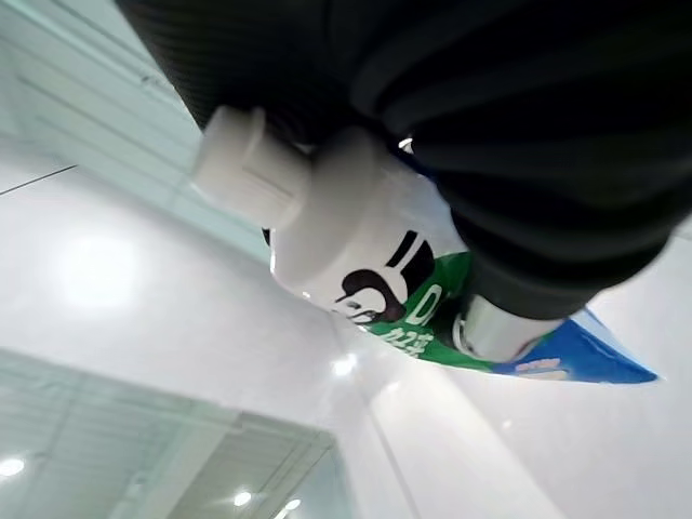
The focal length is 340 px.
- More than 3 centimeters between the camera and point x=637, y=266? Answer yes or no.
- yes
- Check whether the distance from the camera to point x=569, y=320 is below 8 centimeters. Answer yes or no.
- no
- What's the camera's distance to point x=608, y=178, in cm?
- The depth is 4.7 centimeters.
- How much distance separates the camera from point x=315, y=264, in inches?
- 3.5 inches from the camera.
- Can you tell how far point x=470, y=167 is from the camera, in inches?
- That's 2.2 inches.
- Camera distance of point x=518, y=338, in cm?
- Approximately 9.7 centimeters.
